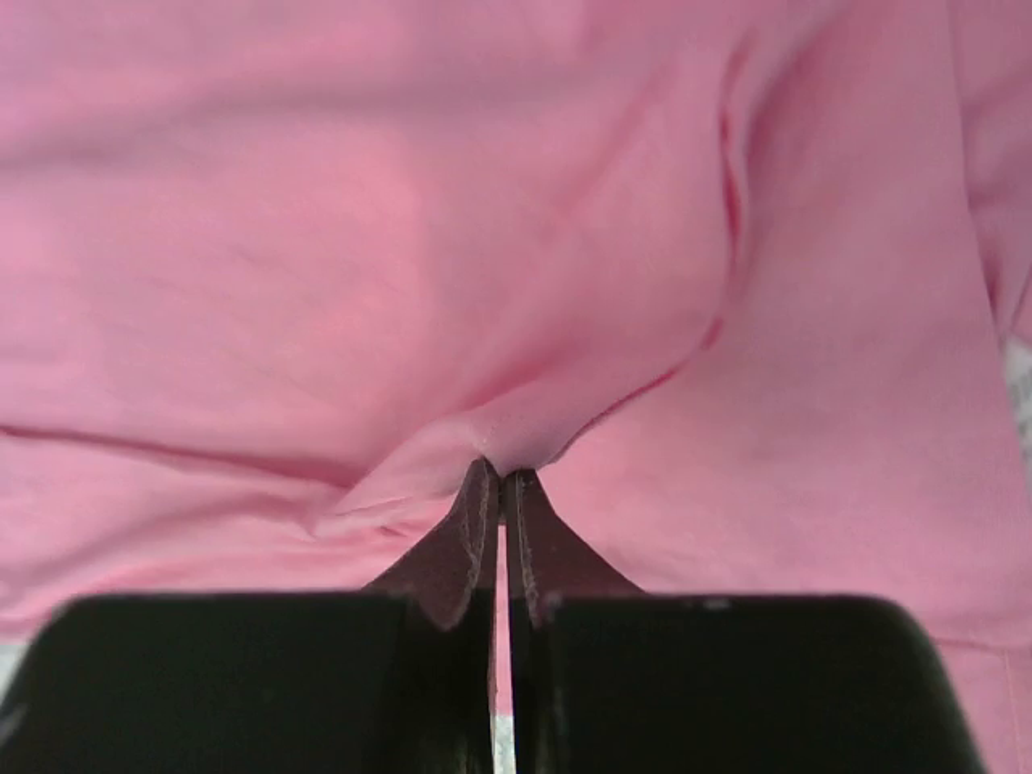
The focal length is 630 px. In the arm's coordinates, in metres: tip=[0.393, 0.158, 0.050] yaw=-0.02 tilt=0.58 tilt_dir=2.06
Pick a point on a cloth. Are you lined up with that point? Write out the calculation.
Cloth: at (339, 250)
Spot straight below the gripper: (546, 413)
Error right in the picture ≈ -0.065 m
Error up in the picture ≈ 0.044 m
Picture right, in the arm's axes = (cos(yaw), sin(yaw)) = (cos(-0.02), sin(-0.02)) = (1.000, -0.020)
Picture up, in the arm's axes = (-sin(yaw), cos(yaw)) = (0.020, 1.000)
Move = error right × picture right + error up × picture up = -0.065 × (1.000, -0.020) + 0.044 × (0.020, 1.000) = (-0.064, 0.045) m
Goal = tip + move = (0.393, 0.158) + (-0.064, 0.045) = (0.329, 0.203) m
Distance to move = √((-0.064)² + 0.045²) = 0.078 m
Lined up (within 0.02 m)? 0.078 ≥ 0.02, so no
